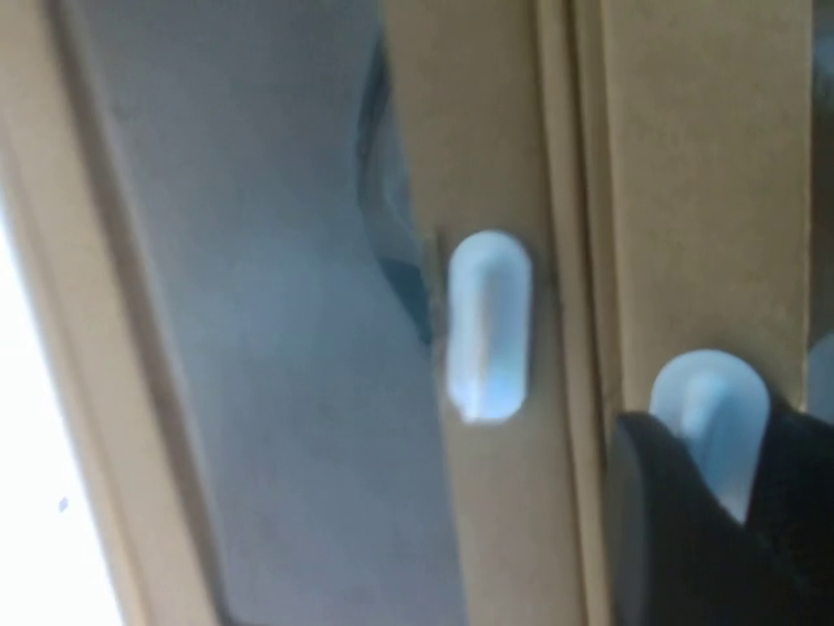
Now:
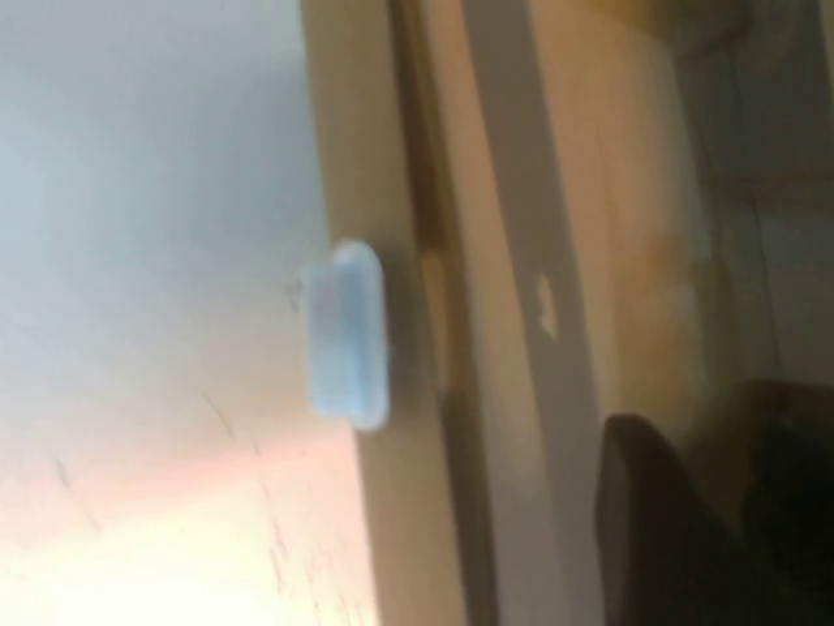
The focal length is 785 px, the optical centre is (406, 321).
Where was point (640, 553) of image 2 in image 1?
on the gripper
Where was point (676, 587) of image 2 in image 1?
on the gripper
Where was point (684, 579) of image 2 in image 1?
on the gripper
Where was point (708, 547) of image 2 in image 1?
on the gripper
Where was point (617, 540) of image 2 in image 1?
on the gripper
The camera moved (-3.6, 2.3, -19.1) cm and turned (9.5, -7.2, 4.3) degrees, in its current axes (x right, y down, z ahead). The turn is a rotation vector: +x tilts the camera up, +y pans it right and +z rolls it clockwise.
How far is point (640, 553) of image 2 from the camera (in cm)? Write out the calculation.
Same point in image 1: it moves with the camera, so can't triangulate
Depth: about 7.8 cm
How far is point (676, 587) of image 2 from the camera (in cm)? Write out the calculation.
Same point in image 1: it moves with the camera, so can't triangulate
Depth: about 7.1 cm
